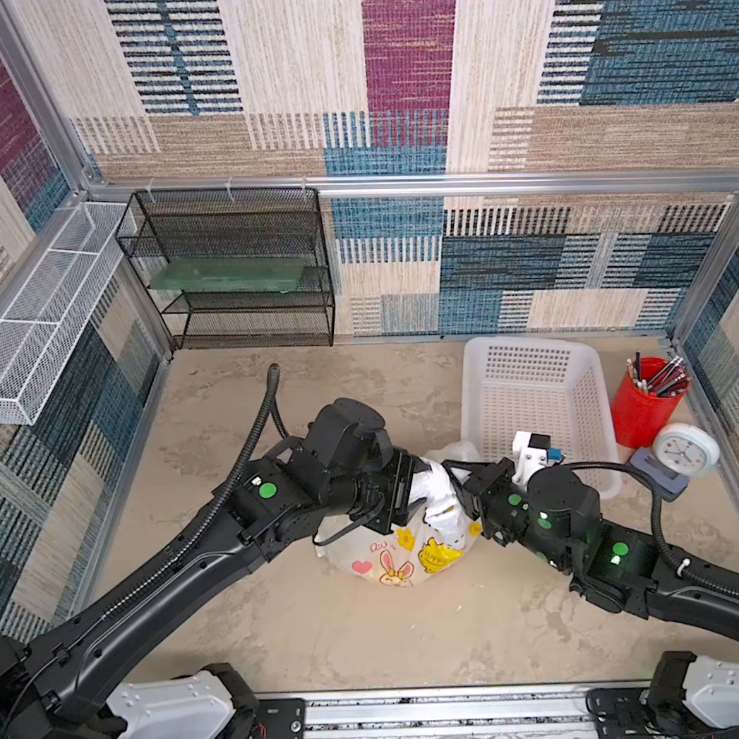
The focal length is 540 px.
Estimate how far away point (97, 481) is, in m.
0.992
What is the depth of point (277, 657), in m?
0.815
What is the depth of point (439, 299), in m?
1.199
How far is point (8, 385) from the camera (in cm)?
70.7
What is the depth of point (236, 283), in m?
0.954
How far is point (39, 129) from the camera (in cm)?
85.1
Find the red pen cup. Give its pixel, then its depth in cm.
(643, 418), 98.7 cm
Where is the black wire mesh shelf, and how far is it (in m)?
(229, 264), 1.082 m
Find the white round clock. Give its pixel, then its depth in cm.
(690, 450), 96.2 cm
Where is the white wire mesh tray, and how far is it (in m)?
(0, 387), 0.705 m
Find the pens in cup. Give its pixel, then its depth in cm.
(671, 379), 97.0 cm
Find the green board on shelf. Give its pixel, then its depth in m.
(202, 274), 0.989 m
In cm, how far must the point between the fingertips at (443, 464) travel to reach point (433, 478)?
5.5
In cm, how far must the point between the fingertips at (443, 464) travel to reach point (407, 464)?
11.7
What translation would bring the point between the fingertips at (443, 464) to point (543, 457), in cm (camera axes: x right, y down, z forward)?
12.7, -1.3, -3.5
